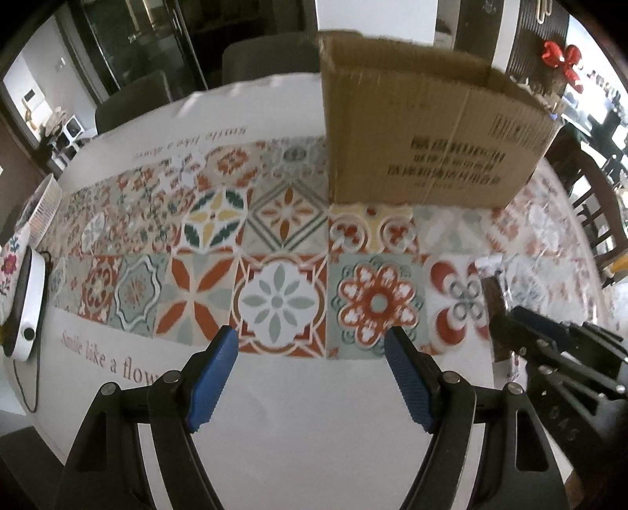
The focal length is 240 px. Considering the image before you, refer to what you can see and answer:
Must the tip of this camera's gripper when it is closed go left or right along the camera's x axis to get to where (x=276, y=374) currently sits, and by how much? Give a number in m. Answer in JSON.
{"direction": "left", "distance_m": 0.029}

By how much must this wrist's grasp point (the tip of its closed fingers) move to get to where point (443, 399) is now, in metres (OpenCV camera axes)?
(0.045, 0.010, -0.067)

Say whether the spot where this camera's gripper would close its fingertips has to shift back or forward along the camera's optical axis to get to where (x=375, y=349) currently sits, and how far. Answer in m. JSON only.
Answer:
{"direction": "forward", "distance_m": 0.059}

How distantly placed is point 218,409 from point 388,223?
0.803 feet

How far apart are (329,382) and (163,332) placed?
0.17 metres

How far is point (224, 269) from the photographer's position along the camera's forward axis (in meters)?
0.23

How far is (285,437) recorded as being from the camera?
163mm

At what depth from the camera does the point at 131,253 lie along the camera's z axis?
258 mm

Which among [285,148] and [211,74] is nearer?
[285,148]

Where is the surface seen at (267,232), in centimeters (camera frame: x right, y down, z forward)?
(-4.6, -3.5, 24.7)

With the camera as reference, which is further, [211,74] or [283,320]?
[211,74]

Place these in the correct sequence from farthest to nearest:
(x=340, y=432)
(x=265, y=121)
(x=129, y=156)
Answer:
(x=129, y=156) → (x=265, y=121) → (x=340, y=432)

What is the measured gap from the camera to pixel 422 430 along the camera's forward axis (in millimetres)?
154

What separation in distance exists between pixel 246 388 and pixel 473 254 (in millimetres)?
260

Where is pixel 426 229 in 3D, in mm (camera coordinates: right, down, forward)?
(122, -40, 233)

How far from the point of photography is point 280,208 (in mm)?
259

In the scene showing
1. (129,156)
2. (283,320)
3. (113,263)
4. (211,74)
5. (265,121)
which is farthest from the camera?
(211,74)

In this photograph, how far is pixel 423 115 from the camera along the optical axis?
0.14 m

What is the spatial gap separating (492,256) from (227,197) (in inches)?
12.50

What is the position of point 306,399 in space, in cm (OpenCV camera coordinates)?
(-0.4, 10.9, 17.7)

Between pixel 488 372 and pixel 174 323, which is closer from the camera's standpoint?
pixel 488 372

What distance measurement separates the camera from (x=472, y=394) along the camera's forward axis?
2.37 inches

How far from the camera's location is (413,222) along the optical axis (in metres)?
0.24

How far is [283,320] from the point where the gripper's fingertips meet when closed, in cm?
8.1

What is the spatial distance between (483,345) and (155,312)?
33.6cm

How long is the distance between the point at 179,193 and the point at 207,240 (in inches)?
4.27

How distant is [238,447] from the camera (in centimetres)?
16.0
